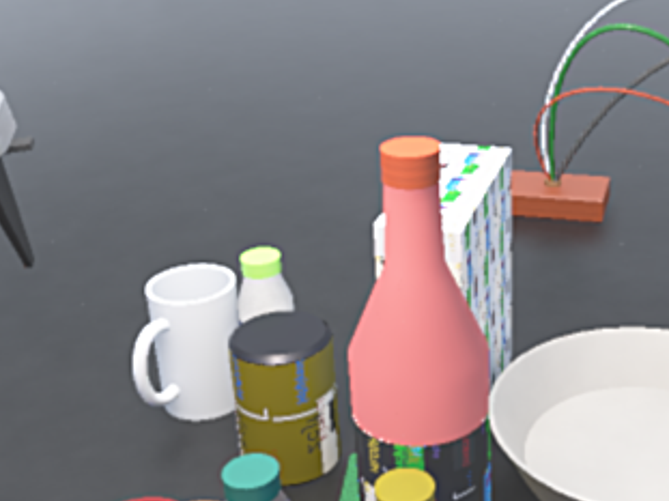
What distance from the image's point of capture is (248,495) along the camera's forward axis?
53.6 cm

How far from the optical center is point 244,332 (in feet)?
2.394

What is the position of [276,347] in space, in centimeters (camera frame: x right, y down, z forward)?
(-4.0, 6.7, 70.6)

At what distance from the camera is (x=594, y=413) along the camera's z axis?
2.563 feet

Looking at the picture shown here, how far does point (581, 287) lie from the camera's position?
988mm

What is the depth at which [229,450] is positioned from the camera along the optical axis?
789 mm

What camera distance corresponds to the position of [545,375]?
0.798m

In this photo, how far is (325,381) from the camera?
719mm

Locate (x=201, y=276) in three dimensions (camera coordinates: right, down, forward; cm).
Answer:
(-11.0, 2.1, 85.0)

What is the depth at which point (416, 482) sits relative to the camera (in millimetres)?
504

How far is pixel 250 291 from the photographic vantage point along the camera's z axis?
31.52 inches
